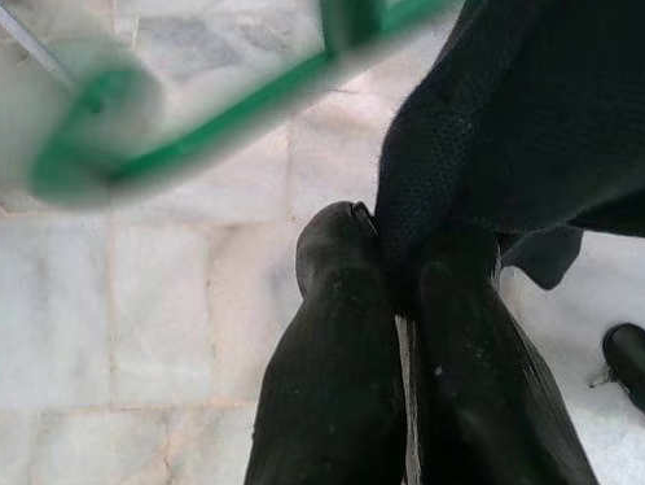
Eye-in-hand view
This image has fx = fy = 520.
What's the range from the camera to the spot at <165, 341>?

It's roughly 72.3 centimeters from the lens.

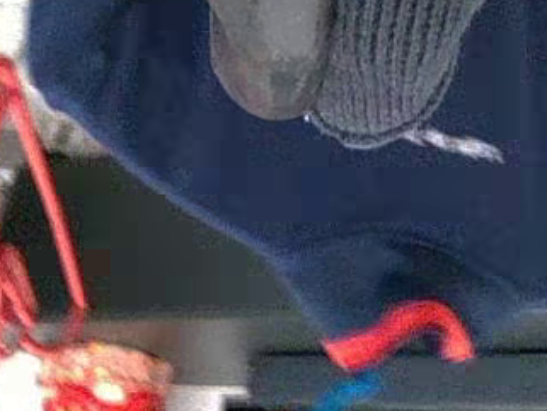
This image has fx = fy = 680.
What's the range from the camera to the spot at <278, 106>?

It's roughly 8.4 centimeters from the lens.

